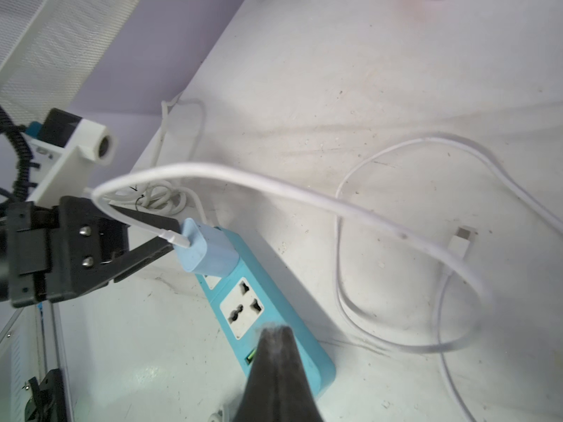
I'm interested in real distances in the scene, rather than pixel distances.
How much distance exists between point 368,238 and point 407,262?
0.032 m

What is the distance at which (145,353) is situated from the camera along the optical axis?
27.0cm

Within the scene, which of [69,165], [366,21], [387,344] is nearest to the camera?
[387,344]

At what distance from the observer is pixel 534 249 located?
0.498ft

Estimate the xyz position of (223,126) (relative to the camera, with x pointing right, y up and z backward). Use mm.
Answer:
(-84, 114, -336)

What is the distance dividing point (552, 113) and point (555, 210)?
67 mm

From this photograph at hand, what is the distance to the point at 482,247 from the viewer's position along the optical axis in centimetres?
16.3

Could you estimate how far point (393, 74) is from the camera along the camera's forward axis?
0.235 m

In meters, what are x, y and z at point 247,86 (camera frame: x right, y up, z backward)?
(-0.050, 0.169, -0.340)

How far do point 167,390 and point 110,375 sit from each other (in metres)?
0.104

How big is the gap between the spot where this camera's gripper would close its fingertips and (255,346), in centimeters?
9.9

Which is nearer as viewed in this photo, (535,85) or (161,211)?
(535,85)

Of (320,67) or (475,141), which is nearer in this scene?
(475,141)

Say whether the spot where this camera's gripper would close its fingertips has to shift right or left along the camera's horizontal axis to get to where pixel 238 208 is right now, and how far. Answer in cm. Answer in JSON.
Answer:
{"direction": "left", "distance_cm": 4.8}

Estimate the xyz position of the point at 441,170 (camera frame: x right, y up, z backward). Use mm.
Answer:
(125, 30, -189)

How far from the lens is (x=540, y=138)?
0.167 m

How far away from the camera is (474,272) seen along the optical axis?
157 millimetres

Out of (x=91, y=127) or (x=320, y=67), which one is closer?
(x=91, y=127)

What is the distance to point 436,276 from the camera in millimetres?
170

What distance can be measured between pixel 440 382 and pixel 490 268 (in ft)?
0.244

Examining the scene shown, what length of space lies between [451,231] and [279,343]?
15.5cm

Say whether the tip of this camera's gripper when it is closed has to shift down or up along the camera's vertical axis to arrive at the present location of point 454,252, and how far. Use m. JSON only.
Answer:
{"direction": "up", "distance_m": 0.023}

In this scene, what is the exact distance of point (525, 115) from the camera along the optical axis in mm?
175

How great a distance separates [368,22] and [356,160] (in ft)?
0.547

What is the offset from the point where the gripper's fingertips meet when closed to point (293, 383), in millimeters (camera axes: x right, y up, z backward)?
(6, 5, 29)

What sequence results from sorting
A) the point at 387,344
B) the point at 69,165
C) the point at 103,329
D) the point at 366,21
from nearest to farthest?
the point at 387,344 → the point at 69,165 → the point at 366,21 → the point at 103,329

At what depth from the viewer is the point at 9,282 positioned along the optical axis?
14.6 centimetres
